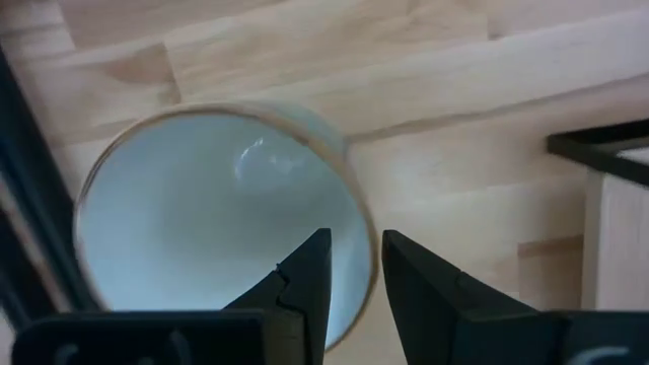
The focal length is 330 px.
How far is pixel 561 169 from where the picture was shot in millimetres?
207

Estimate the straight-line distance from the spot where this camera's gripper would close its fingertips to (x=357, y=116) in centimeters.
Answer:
11.7

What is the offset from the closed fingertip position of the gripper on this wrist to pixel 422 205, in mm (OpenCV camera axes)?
(54, -6, 112)

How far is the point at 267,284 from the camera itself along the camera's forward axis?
0.068 m

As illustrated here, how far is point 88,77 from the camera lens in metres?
0.215

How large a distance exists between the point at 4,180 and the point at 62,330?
283mm

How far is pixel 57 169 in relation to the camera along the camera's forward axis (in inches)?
9.25

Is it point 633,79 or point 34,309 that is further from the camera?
point 34,309

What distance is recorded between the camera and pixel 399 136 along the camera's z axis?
0.210 metres

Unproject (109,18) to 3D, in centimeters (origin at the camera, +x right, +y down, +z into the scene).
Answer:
(-13.7, -10.5, 20.3)

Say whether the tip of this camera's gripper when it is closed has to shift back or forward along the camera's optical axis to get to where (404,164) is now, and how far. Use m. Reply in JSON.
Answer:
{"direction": "forward", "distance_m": 0.105}

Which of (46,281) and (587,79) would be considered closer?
(587,79)

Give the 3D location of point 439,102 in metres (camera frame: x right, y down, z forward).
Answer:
(0.069, -0.051, 0.202)

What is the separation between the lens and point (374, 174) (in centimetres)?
21.8

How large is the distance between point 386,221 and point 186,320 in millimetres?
201

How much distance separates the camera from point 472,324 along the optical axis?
0.174 feet

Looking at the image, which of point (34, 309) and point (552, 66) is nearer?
point (552, 66)

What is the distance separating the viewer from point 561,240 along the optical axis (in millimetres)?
220

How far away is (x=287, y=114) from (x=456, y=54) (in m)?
0.108

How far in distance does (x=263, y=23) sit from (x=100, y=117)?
0.426 feet

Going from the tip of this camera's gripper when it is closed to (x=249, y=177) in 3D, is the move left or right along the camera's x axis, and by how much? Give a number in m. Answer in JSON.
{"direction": "left", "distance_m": 0.059}

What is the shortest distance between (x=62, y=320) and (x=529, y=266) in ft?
0.854

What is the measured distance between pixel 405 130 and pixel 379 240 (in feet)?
0.257

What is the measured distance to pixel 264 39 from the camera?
0.655 feet

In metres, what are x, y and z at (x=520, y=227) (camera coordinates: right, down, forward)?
(0.130, 0.028, 0.220)
